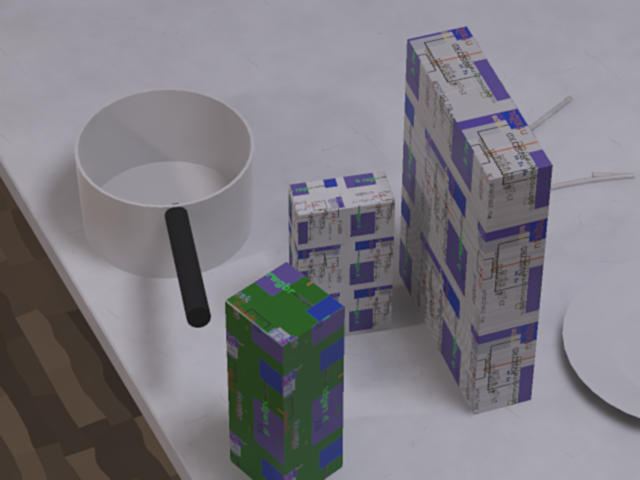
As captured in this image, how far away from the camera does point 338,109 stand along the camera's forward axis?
2.506 meters

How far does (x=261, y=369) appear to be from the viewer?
203.3 cm

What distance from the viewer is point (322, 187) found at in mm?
2179

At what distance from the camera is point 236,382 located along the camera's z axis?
81.88 inches

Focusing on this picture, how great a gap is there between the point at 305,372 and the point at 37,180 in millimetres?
507

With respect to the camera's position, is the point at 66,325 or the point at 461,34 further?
the point at 66,325

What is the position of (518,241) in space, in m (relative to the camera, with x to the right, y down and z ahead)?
(0.167, 0.001, 2.067)

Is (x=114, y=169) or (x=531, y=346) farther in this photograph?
(x=114, y=169)

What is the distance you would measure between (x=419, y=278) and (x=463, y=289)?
5.11 inches

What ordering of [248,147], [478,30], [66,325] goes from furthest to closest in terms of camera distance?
[66,325] > [478,30] > [248,147]

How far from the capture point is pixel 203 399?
2.217 metres

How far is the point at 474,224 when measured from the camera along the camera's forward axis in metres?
2.071

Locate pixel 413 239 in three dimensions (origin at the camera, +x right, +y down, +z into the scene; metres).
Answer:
(0.086, 0.000, 2.259)

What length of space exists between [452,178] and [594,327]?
0.256 meters

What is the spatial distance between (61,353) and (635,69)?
44.08 inches

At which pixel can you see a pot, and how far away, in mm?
(167, 169), 2433 mm

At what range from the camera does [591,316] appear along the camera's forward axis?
2.276 m

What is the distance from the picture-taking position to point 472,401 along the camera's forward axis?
2.196 metres
